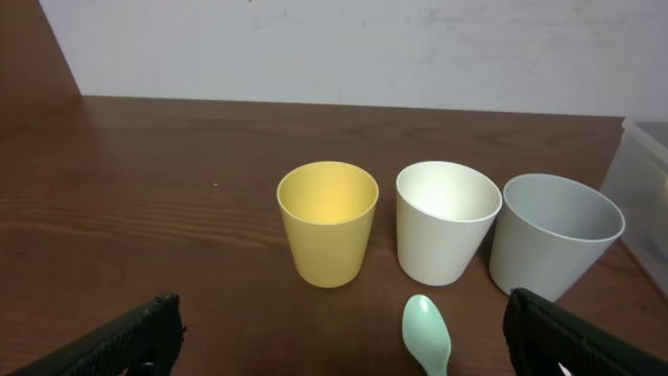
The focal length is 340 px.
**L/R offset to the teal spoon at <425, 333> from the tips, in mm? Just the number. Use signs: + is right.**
64

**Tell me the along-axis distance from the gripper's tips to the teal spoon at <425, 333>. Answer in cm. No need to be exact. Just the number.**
10

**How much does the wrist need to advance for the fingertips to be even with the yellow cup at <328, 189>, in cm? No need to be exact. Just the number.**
19

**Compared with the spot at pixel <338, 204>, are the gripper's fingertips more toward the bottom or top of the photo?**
bottom

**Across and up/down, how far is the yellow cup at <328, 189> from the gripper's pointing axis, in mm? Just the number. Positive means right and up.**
(-7, -57)

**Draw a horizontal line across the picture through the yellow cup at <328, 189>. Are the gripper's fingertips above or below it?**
below

